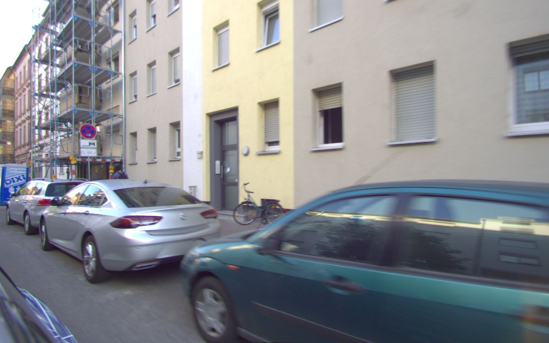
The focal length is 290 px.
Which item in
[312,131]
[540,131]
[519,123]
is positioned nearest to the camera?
[540,131]

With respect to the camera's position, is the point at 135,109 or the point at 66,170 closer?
the point at 135,109

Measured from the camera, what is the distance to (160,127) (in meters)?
11.4

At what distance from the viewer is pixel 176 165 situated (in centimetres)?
1069

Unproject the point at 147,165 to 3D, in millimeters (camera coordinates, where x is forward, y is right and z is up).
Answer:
(12184, -5218, 214)

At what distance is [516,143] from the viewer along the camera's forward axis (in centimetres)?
433

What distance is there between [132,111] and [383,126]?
1157 cm

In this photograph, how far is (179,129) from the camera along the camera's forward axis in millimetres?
11150

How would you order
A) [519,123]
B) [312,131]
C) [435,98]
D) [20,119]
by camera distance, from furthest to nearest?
[20,119] → [312,131] → [435,98] → [519,123]

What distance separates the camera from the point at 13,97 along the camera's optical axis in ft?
119

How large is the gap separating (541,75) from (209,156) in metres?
8.17

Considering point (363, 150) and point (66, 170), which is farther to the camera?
point (66, 170)

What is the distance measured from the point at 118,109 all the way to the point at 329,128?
12054mm

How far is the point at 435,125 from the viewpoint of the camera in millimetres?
5260

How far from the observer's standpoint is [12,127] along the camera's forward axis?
3624 cm

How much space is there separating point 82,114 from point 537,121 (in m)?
15.8

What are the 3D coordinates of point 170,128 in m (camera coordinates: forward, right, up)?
(11.13, -3.90, 1.58)

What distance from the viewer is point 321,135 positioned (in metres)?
7.00

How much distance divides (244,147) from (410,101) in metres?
4.45

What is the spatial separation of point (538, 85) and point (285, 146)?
4.82 meters

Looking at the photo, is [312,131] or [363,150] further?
[312,131]

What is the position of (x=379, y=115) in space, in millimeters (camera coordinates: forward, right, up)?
(5693, 2181, 1077)

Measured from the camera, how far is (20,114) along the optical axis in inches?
1338
